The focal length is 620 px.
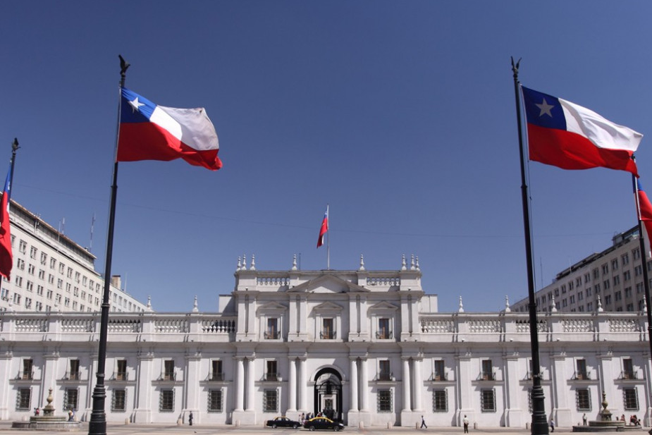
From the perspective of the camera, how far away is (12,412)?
56.9m

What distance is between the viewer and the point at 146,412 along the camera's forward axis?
185 ft

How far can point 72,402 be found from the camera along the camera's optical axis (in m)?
56.9

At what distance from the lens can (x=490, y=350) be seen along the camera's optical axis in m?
57.4

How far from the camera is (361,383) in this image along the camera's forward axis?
57.1m

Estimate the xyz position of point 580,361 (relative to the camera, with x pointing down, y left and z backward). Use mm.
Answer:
(13400, -23687, -57061)

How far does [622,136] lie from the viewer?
1973 cm

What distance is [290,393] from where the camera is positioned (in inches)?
2231

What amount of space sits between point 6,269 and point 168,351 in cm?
3454

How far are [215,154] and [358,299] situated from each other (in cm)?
4052

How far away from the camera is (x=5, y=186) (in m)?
26.3

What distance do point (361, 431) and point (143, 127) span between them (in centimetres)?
3652

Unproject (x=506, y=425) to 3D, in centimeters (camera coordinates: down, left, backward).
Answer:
(1880, -1631, -5530)

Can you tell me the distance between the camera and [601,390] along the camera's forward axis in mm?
56375

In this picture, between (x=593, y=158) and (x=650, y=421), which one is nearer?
(x=593, y=158)

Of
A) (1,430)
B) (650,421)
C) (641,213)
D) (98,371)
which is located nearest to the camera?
(98,371)

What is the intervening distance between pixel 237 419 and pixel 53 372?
1776 cm

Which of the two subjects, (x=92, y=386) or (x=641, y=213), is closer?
(x=641, y=213)

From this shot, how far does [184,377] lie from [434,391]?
23276 mm

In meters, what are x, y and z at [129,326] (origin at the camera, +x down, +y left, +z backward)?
(10.39, 18.64, -58.99)

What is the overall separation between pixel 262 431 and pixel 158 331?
1639 cm

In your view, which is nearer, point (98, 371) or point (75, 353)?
point (98, 371)

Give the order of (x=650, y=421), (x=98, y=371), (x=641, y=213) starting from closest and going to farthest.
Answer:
(x=98, y=371) < (x=641, y=213) < (x=650, y=421)
